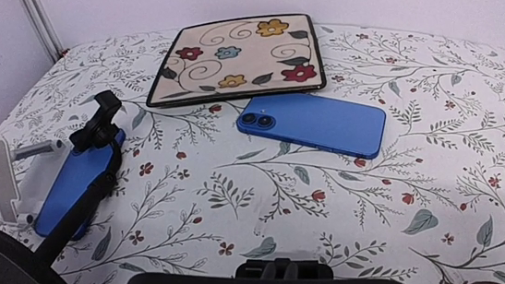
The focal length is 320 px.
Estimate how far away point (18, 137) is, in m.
0.39
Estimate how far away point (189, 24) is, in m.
0.51
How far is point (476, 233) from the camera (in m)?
0.22
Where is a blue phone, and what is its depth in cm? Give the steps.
Position in the image: (328, 124)
Endpoints: (245, 108), (382, 135)
Span in pixels = √((382 − 245)² + (135 − 108)²) = 140 px
Real span ≈ 14.5 cm
Distance from the camera = focal length × real span ÷ span in pixels = 320 × 14.5 ÷ 140 = 33.1 cm
